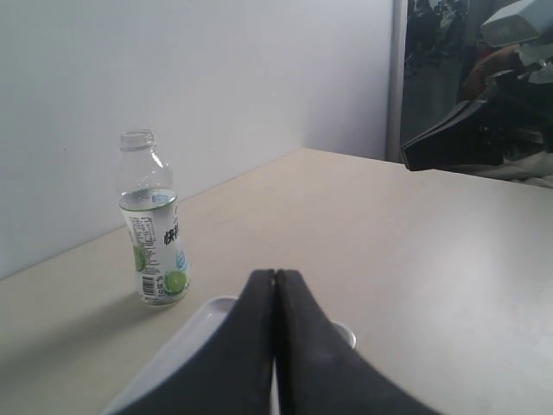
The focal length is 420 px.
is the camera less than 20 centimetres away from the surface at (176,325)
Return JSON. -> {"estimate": false}
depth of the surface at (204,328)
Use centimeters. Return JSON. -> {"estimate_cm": 50.9}
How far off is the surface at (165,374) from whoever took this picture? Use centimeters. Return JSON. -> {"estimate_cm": 44.6}
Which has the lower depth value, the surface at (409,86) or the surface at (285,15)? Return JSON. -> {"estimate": "surface at (285,15)"}
